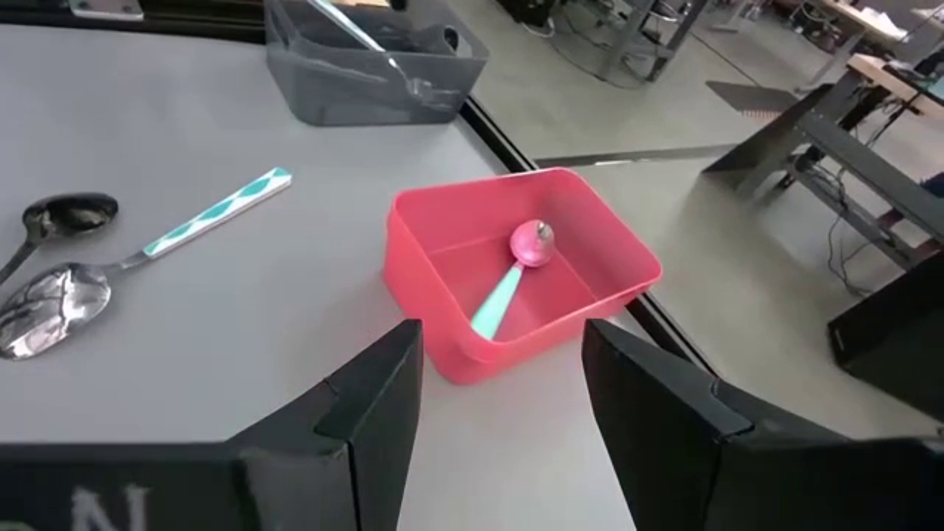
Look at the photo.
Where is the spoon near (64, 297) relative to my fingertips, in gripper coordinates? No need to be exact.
9 inches to the left, 2 inches down, 6 inches forward
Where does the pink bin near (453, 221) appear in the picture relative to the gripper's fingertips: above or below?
above
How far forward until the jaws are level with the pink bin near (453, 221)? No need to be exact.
10 inches
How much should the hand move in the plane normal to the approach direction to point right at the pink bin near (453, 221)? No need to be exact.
1 inch to the left and 2 inches down
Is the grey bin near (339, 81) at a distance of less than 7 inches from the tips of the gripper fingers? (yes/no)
no
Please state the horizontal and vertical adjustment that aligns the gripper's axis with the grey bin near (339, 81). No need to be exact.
5 inches to the left, 2 inches up
